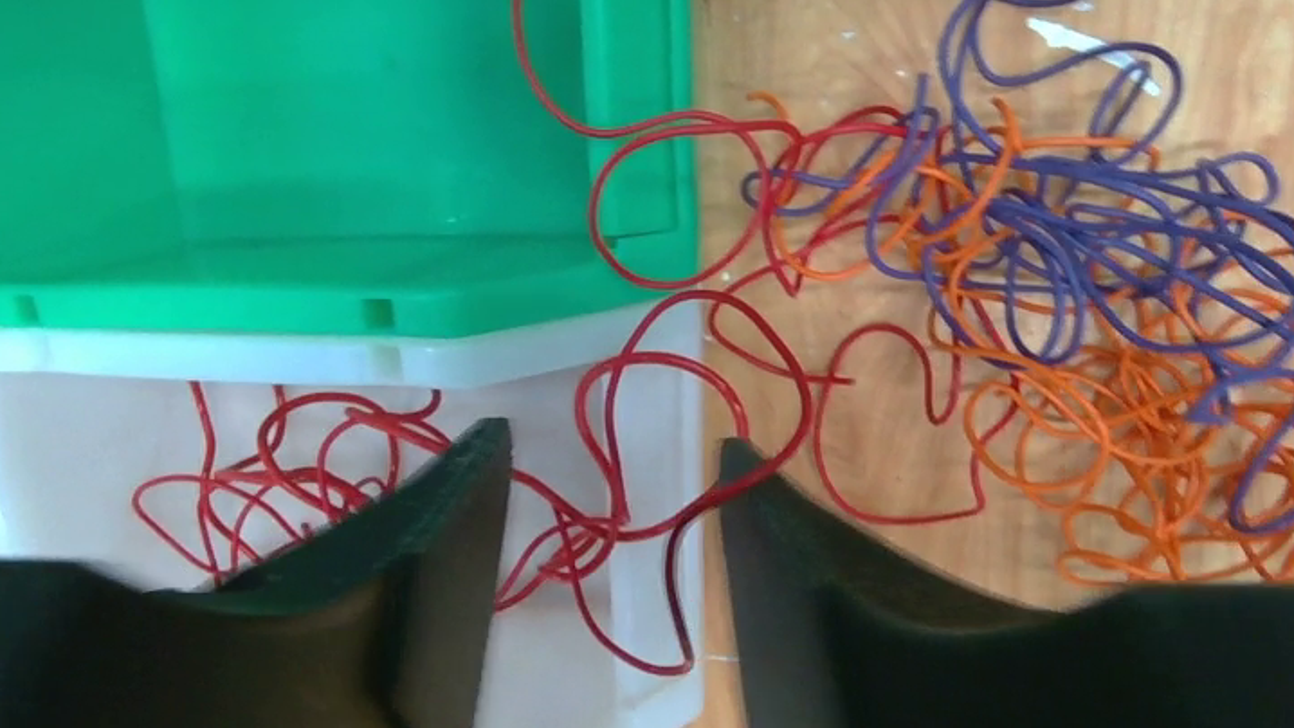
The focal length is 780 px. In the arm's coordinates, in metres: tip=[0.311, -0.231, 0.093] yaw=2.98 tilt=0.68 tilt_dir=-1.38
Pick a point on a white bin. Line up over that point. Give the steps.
White bin: pixel (291, 355)
Where the gripper would land: (655, 396)
Error right in the image ≈ -0.070 m
Error up in the image ≈ 0.013 m
Image right, in the arm's axes = (cos(yaw), sin(yaw)) = (cos(2.98), sin(2.98)) = (-0.987, 0.161)
Image up, in the arm's axes = (-sin(yaw), cos(yaw)) = (-0.161, -0.987)
Move = error right × image right + error up × image up = -0.070 × (-0.987, 0.161) + 0.013 × (-0.161, -0.987) = (0.067, -0.024) m
Goal = tip + move = (0.311, -0.231) + (0.067, -0.024) = (0.378, -0.255) m
Distance to move = √(0.067² + (-0.024)²) = 0.071 m
Lined up before moving (within 0.02 m)? 0.071 ≥ 0.02, so no
